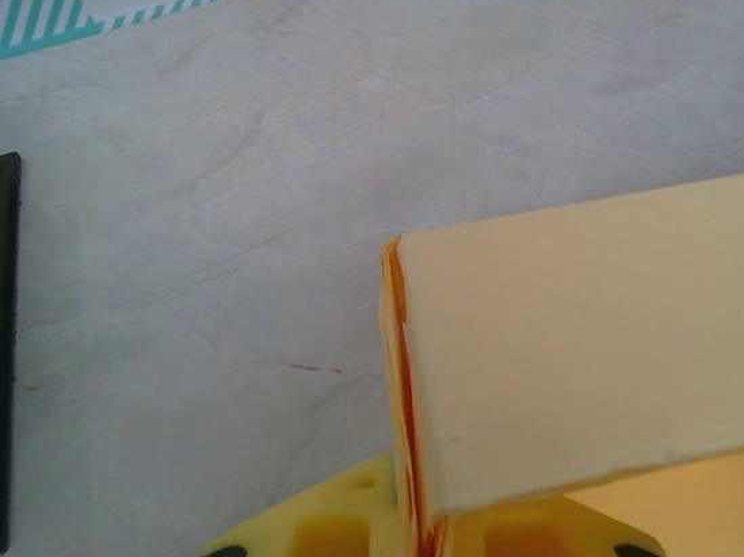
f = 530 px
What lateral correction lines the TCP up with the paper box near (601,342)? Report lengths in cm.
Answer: Relative to the jaws, the side-to-side position of the paper box near (601,342) is 2.0cm to the right.
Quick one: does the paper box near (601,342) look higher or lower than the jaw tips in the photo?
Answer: The paper box near (601,342) is higher in the photo.
